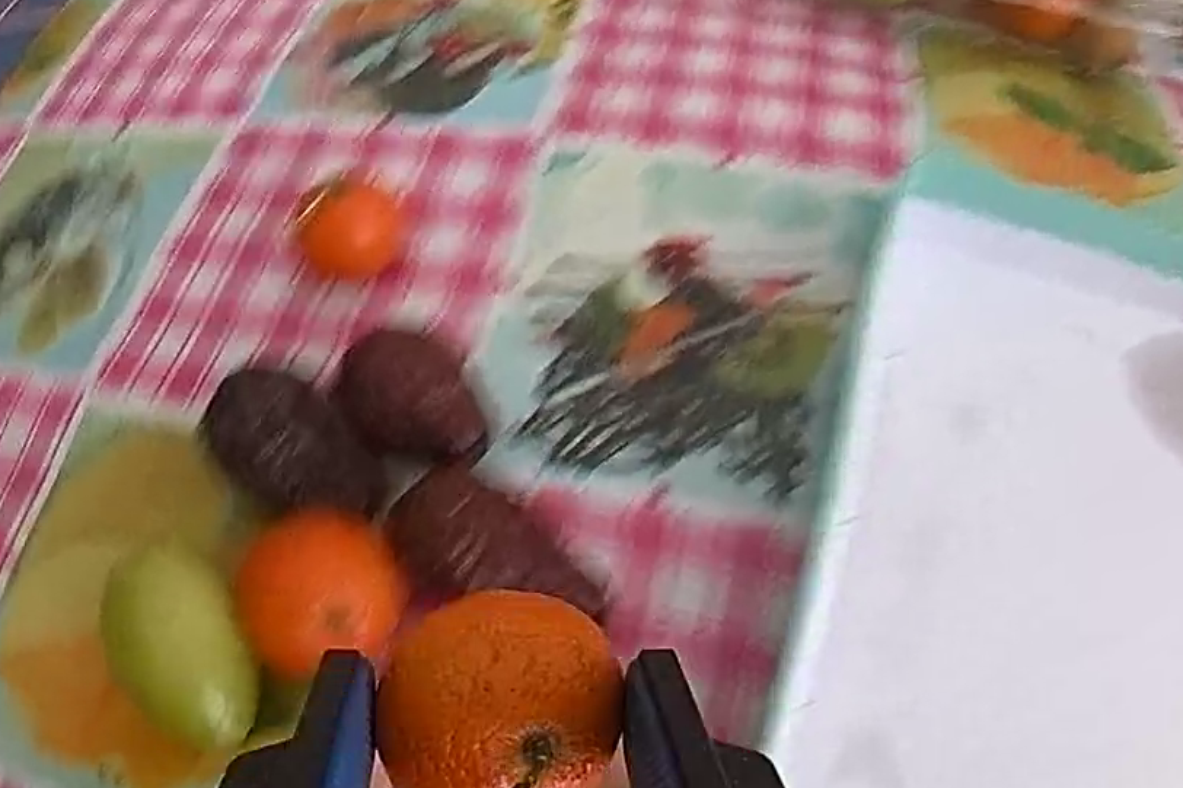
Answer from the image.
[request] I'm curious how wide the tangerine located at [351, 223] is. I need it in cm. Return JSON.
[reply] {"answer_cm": 3.3}
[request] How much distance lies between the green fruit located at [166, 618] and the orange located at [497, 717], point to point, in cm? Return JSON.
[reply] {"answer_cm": 11.1}
